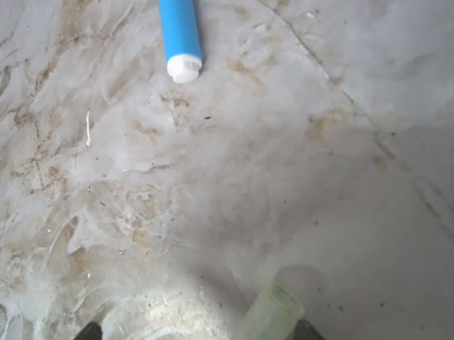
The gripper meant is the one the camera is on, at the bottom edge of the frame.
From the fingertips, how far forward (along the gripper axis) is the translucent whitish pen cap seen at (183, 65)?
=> ~5.8 cm
